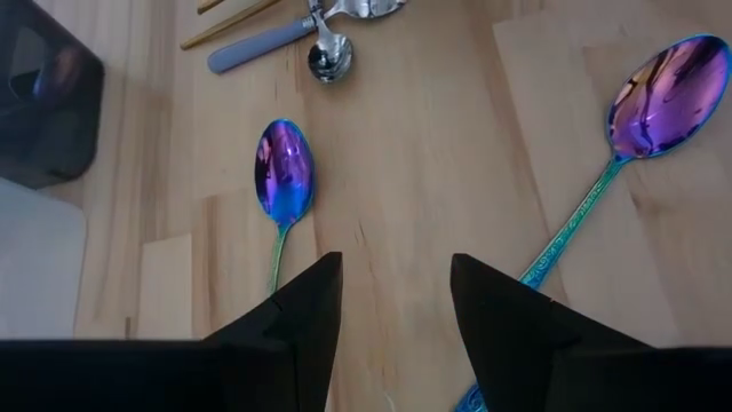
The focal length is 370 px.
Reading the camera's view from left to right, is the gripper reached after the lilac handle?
yes

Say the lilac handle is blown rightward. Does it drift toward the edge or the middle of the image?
the middle

